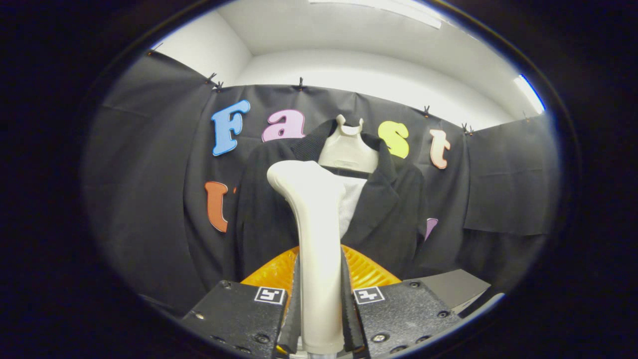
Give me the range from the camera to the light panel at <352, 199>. 283 mm
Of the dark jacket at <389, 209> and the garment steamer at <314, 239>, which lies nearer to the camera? the garment steamer
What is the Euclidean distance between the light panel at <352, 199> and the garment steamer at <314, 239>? 178 mm
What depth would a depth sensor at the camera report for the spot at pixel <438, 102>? 840 mm
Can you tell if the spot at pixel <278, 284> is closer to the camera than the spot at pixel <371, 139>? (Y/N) Y
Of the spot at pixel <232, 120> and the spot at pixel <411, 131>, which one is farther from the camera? the spot at pixel <411, 131>
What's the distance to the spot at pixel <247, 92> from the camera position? 715 mm
